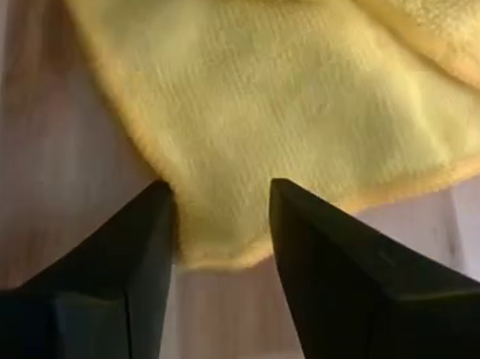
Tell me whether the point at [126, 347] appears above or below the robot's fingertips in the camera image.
below
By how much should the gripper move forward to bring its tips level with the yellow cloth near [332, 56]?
31 millimetres
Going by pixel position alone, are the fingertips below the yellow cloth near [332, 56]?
yes
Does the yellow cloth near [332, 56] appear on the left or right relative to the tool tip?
right
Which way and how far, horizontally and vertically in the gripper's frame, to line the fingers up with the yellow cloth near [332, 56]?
right: 33 millimetres; up: 28 millimetres
